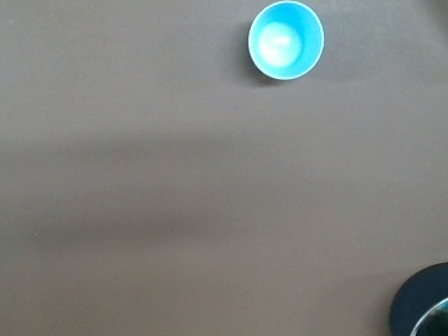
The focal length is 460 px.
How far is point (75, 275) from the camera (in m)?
0.645
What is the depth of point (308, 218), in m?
0.596
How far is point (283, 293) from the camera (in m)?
0.626
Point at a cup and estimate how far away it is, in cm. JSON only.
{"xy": [287, 37], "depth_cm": 52.9}
